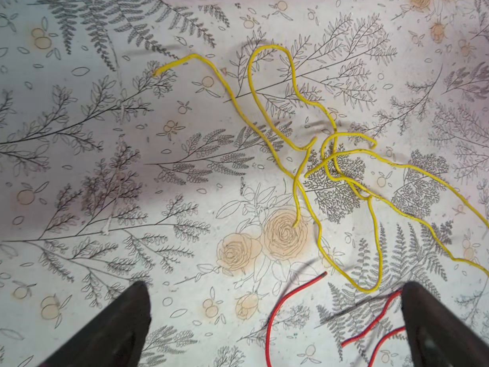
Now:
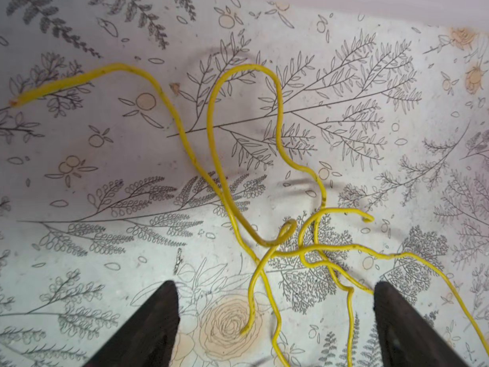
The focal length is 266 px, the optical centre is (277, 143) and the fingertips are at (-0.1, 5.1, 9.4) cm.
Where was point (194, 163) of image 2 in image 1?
[243, 117]
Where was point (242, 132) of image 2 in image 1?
[270, 94]
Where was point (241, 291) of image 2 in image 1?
[288, 207]
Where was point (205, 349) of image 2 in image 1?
[270, 251]
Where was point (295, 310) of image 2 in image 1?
[331, 221]
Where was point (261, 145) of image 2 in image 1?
[284, 100]
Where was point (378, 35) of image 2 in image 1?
[353, 14]
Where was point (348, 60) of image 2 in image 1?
[335, 35]
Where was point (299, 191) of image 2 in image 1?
[317, 130]
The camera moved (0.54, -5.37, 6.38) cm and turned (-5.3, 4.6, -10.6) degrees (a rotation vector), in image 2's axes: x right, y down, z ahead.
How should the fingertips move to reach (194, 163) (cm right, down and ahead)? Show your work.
Same point in image 1: (243, 117)
Lens distortion: small
With the camera's turn undone = (243, 117) rotated by (5.3, -4.6, 10.6) degrees = (228, 83)
Parallax in y = 83 - 163 = -80 px
Pixels from centre = 83 - 143 = -60 px
Depth = (focal length × move down - pixels from centre × move ahead) / parallax = (266 × (-5.37) - (-60) × 6.38) / (-80) = (-1428.42 - (-382.8)) / (-80) = -1045.62 / (-80) = 13.1 cm
Right of the camera = (x - centre x) × depth / focal length = (194 - 277) × 13.1 / 266 = -4.1 cm
Down from the camera = (y - centre y) × depth / focal length = (163 - 143) × 13.1 / 266 = 1.0 cm
From the fingertips = (right, down, depth) - fingertips = (-4.1, 1.0, 13.1) - (-0.1, 5.1, 9.4) = (-4.0, -4.1, 3.7) cm
Between the fingers? no
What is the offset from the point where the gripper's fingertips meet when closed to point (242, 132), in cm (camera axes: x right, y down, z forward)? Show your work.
Same point in image 1: (270, 94)
Lens distortion: small
With the camera's turn undone = (270, 94) rotated by (5.3, -4.6, 10.6) degrees = (260, 65)
Parallax in y = 65 - 132 = -67 px
Pixels from centre = 65 - 143 = -78 px
Depth = (focal length × move down - pixels from centre × move ahead) / parallax = (266 × (-5.37) - (-78) × 6.38) / (-67) = (-1428.42 - (-497.64)) / (-67) = -930.78 / (-67) = 13.9 cm
Right of the camera = (x - centre x) × depth / focal length = (242 - 277) × 13.9 / 266 = -1.8 cm
Down from the camera = (y - centre y) × depth / focal length = (132 - 143) × 13.9 / 266 = -0.6 cm
From the fingertips = (right, down, depth) - fingertips = (-1.8, -0.6, 13.9) - (-0.1, 5.1, 9.4) = (-1.7, -5.7, 4.5) cm
Between the fingers? no
